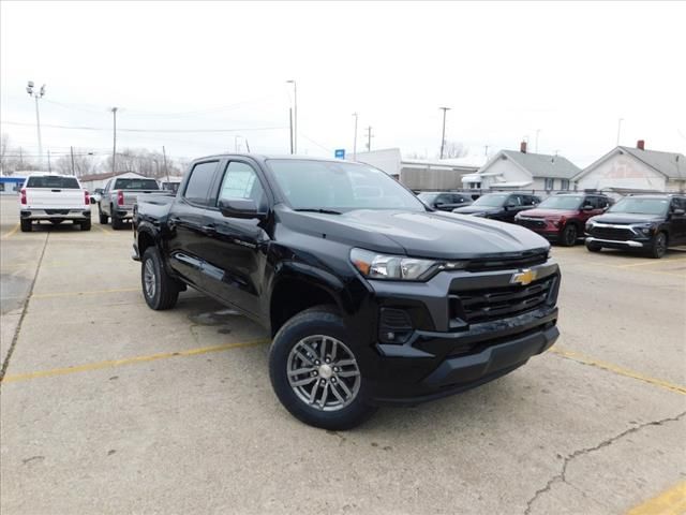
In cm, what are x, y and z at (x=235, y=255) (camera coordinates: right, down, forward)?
(-91, -1, 416)

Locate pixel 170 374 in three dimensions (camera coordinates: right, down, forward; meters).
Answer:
(-1.45, 0.99, 4.14)

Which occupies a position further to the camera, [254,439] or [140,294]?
[140,294]

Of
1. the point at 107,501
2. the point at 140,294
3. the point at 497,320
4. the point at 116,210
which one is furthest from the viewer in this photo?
the point at 116,210

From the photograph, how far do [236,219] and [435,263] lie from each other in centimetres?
196

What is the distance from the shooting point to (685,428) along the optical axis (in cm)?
343

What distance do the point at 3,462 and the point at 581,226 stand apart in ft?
54.2

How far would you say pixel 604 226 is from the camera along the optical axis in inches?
519

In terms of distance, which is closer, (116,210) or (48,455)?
(48,455)

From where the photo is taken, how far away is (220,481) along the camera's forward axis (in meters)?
2.71

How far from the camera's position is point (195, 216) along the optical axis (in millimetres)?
4910

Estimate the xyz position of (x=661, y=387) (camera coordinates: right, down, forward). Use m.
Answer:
(2.67, 1.09, 4.11)

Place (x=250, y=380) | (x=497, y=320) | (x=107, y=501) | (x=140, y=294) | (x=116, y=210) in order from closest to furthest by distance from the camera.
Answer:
(x=107, y=501), (x=497, y=320), (x=250, y=380), (x=140, y=294), (x=116, y=210)

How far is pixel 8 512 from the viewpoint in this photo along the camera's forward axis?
2.42m

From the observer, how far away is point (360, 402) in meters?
3.05

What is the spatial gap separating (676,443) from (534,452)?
1.01 m

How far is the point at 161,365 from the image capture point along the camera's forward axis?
4352 millimetres

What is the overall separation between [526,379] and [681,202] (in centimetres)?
1292

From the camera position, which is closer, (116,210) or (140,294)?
(140,294)

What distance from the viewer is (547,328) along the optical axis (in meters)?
3.44

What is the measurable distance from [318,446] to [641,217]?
1311 centimetres

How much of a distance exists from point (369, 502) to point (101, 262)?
30.0ft

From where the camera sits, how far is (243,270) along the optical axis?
13.3ft
